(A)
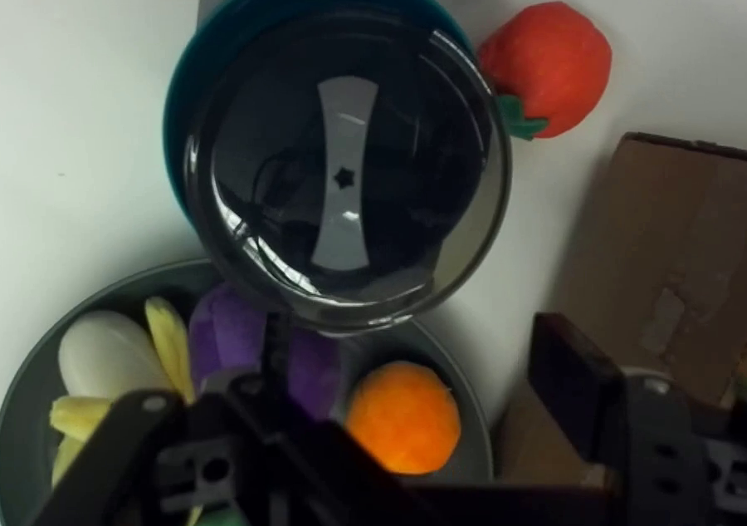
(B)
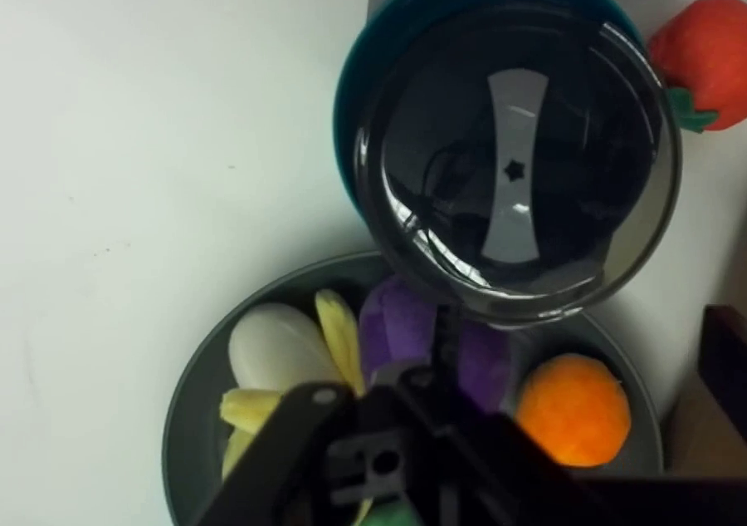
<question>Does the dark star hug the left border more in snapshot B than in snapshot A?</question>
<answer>no</answer>
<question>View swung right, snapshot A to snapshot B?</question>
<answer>no</answer>
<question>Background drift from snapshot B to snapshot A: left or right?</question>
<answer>left</answer>
